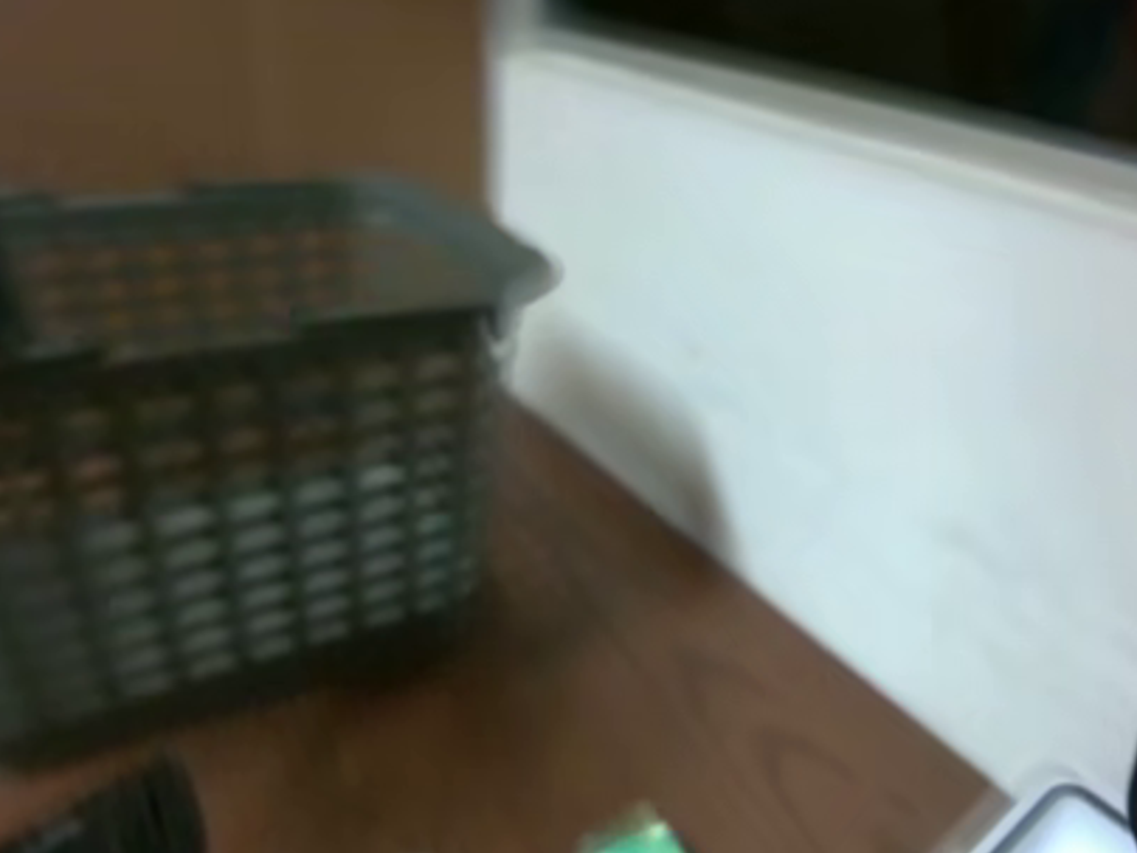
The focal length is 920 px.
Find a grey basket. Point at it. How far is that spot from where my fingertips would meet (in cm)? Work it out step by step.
Where the fingertips would meet: at (640, 813), depth: about 9.5 cm
Grey basket: at (128, 525), depth: about 46.4 cm
Ahead = object depth - fingertip depth = 46.4 - 9.5 = 36.9 cm
Right of the fingertips: about -26.2 cm
Down from the fingertips: about -1.1 cm
Distance = sqrt(ahead^2 + right^2 + down^2) = sqrt(36.9^2 + (-26.2)^2 + (-1.1)^2) = 45.3 cm
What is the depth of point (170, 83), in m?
0.763
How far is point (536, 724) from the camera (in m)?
0.603
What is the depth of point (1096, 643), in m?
0.516
